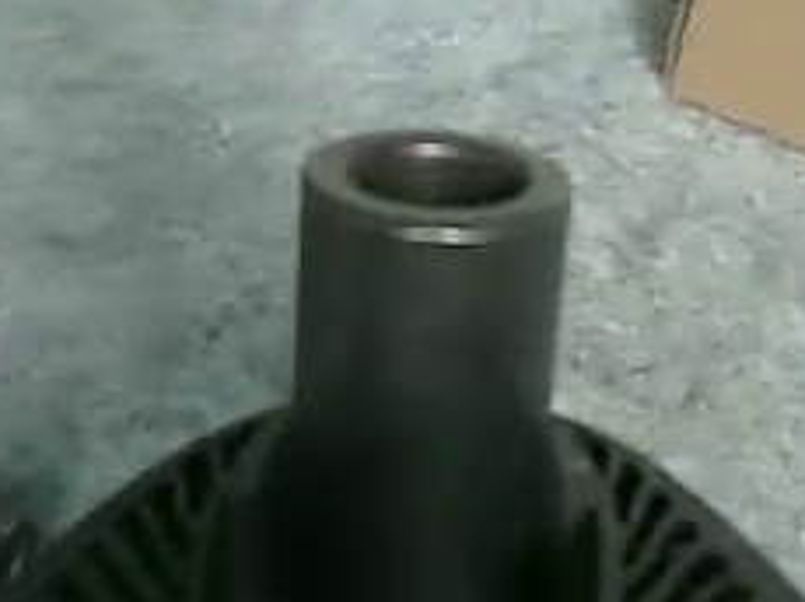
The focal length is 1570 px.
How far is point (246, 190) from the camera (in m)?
0.26
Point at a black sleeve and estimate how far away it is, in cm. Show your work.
Position in the image: (432, 369)
Edges: (291, 396), (547, 408)
Size in the image = sqrt((547 - 291)**2 + (408 - 396)**2) = 256 px
Real size ~ 1.7 cm
Distance from the camera = focal length * real size / size in the image = 1570 * 1.7 / 256 = 10.4 cm
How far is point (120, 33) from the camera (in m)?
0.28
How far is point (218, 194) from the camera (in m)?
0.26
